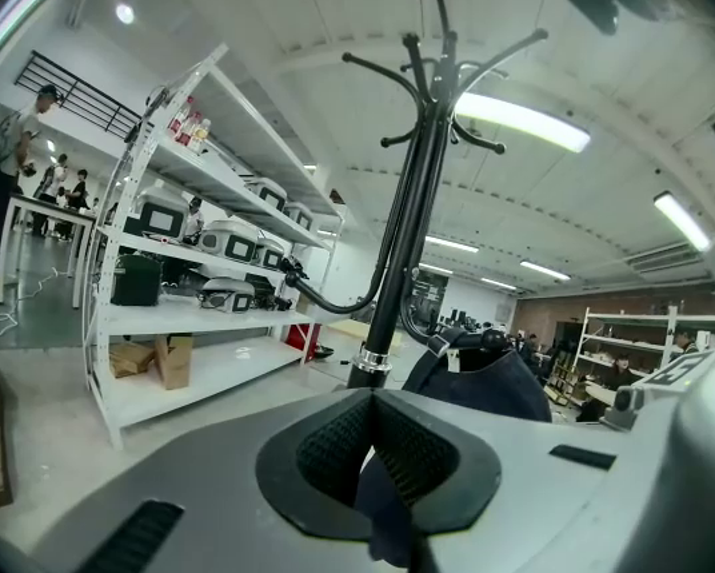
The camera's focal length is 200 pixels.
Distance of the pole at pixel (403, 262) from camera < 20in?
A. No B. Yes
B.
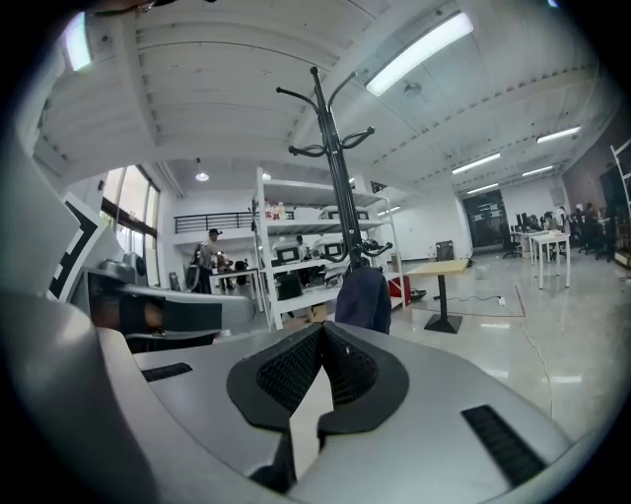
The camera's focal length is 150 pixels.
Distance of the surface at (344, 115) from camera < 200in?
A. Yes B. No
A.
